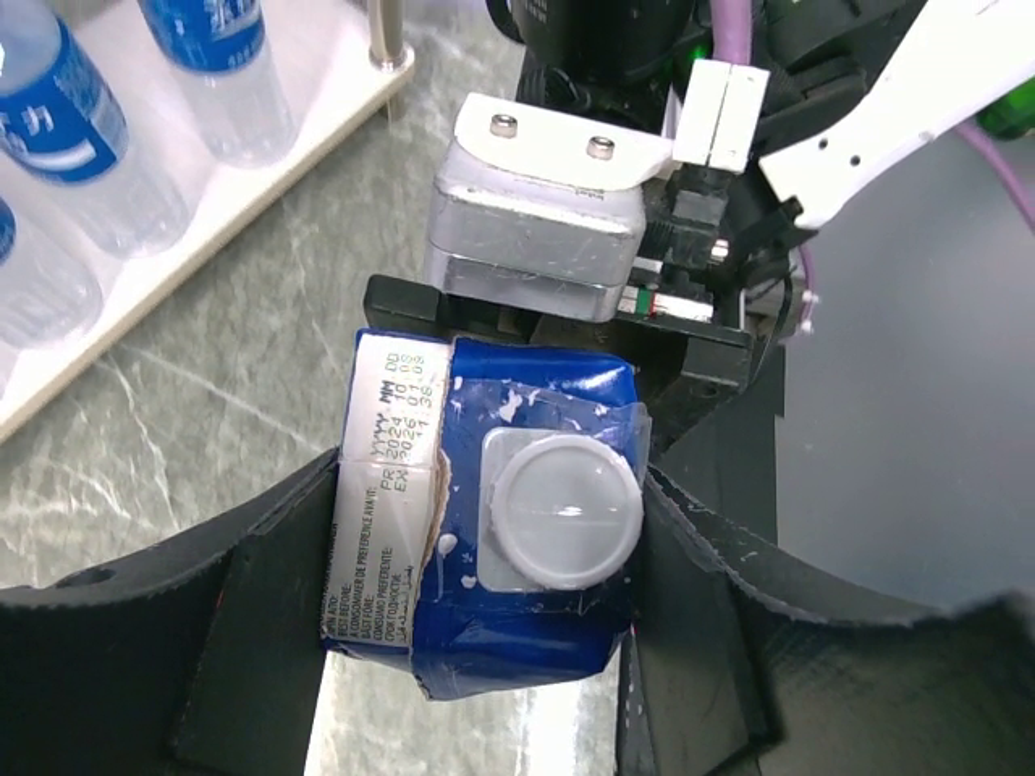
Input: Out of the white cap and the bottle near (214,39), which one is the farther away?
[a] the bottle
[b] the white cap
Output: a
Input: To pick up the white cap, how wide is it across? I need it in centimetres. A rough figure will do.
Output: 3cm.
